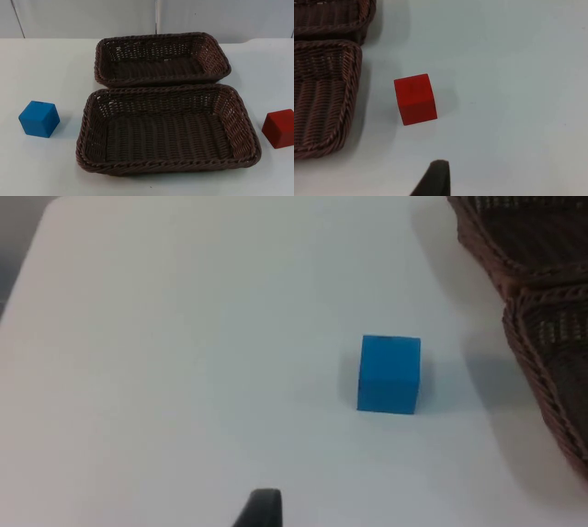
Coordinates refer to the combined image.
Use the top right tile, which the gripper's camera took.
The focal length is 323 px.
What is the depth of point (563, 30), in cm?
59.1
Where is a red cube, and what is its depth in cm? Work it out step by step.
Position in the image: (415, 99)
Edge pixels: (411, 76), (420, 123)
Span in pixels = √((420 − 411)² + (123 − 76)²) = 48 px
Physical span ≈ 6.8 cm
Distance = focal length × physical span ÷ span in pixels = 323 × 6.8 ÷ 48 = 45.8 cm
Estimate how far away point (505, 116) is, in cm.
47.1
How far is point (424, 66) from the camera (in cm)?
54.0
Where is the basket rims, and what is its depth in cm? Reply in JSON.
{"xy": [331, 47], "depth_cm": 48.0}
